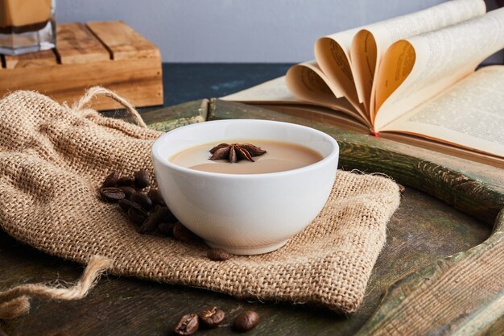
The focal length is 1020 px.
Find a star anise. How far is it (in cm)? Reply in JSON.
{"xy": [236, 151], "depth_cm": 52.9}
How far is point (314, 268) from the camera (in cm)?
50.3
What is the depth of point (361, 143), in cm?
64.3
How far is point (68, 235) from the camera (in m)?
0.531
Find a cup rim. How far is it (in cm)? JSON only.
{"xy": [244, 176], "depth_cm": 49.6}
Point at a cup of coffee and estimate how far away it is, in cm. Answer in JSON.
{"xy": [245, 180], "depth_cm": 49.7}
